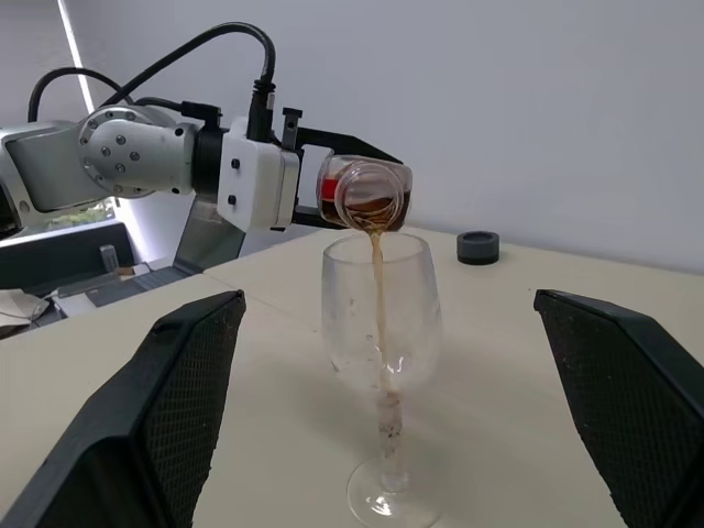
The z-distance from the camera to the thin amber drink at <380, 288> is 21 cm.
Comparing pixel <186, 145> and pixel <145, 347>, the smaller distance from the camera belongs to pixel <145, 347>.
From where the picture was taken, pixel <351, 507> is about 28 cm away.
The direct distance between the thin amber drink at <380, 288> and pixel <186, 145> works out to 15 cm.
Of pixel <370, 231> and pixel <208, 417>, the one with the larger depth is pixel <370, 231>.
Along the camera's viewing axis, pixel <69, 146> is 26 cm out.
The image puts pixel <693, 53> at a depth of 48 cm.
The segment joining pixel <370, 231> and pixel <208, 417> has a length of 18 cm.
